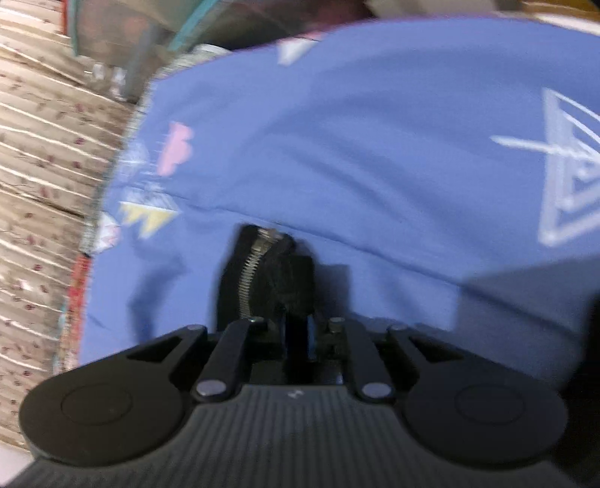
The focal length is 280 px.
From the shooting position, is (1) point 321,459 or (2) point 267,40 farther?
(2) point 267,40

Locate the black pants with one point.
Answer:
(269, 277)

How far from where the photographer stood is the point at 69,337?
1.908 ft

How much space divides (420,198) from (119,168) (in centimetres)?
50.0

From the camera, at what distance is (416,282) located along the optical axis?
13.3 centimetres

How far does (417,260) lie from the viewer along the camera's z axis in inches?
5.30

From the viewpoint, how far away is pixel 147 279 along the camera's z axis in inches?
14.71

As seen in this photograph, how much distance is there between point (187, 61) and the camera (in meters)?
0.398

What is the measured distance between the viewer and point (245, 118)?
0.299 m

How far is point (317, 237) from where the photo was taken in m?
0.191

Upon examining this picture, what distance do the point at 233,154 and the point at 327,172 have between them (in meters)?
0.150

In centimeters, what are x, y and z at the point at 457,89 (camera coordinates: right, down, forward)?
(10.1, -9.6, 13.5)

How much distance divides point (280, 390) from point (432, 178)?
131 millimetres

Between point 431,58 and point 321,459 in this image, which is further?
point 431,58

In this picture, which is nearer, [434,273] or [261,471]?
[261,471]

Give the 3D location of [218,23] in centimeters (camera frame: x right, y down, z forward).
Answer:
(-11.8, -33.4, 32.3)

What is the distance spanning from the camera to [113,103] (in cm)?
84.5

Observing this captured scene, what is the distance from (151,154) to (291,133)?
0.905ft
